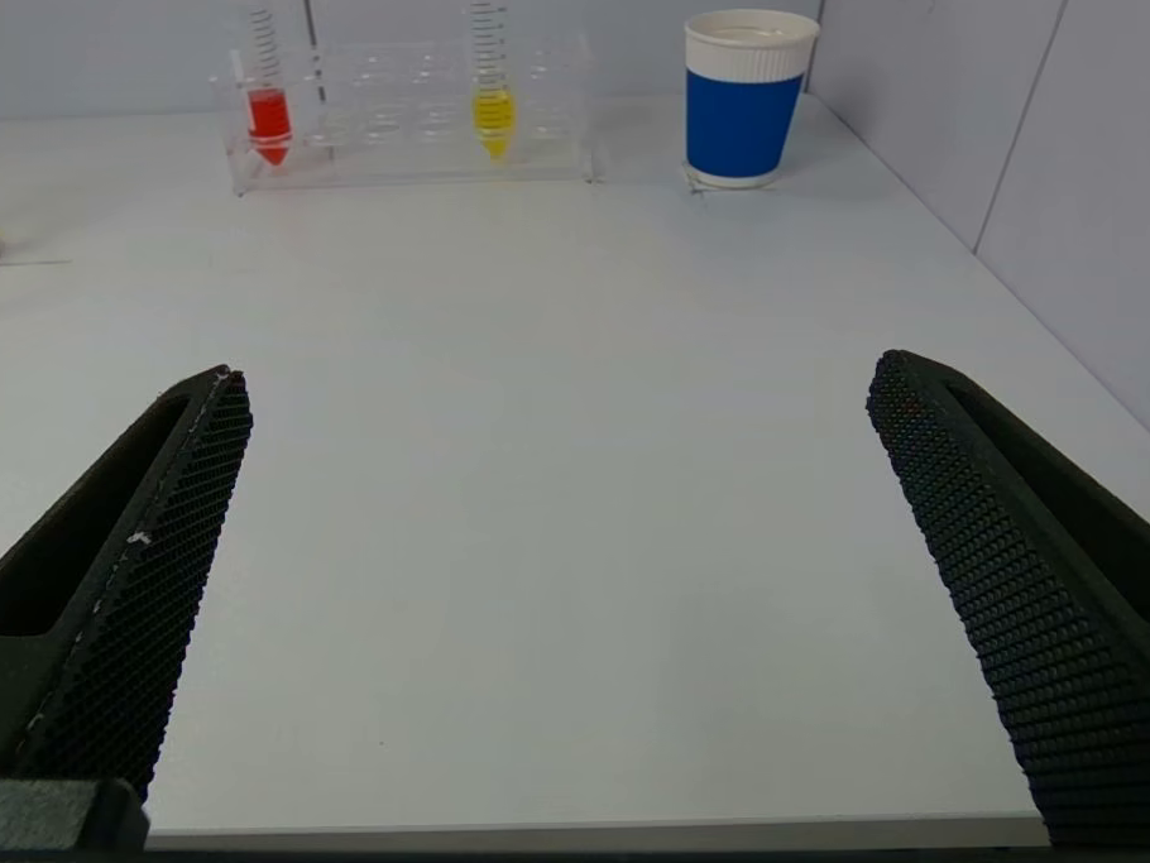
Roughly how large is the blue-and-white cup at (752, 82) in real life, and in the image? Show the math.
Real size ≈ 11.1 cm
Opposite edges: (752, 9), (752, 186)
Apparent size = 186 - 9 = 177 px
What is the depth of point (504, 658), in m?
0.253
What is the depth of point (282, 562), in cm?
28.7
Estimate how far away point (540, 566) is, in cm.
28.2
